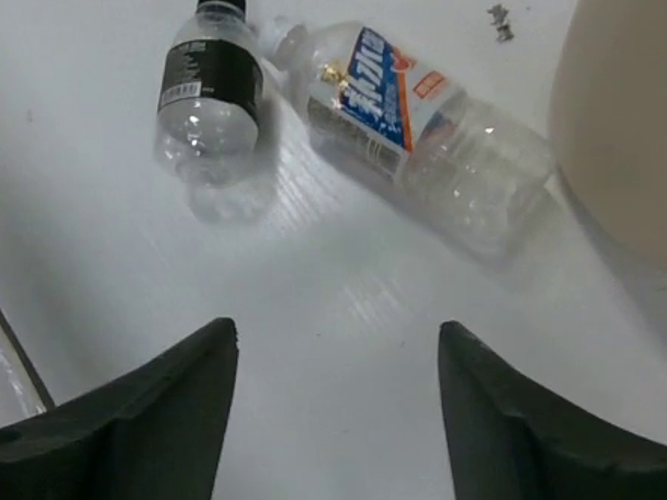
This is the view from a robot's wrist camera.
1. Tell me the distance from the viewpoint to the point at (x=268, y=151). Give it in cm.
40.1
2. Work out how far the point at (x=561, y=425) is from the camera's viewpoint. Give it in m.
0.080
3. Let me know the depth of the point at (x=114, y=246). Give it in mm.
396
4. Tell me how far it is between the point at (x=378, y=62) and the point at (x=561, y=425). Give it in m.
0.286
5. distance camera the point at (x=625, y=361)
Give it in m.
0.343
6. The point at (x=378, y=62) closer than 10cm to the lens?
No
